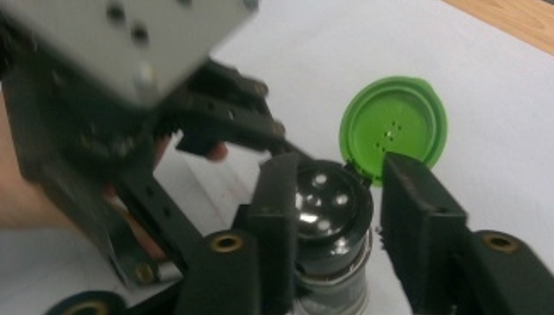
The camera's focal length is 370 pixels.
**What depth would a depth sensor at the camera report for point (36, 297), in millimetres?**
245

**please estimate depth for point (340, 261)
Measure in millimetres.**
128

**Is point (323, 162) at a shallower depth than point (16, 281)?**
Yep.

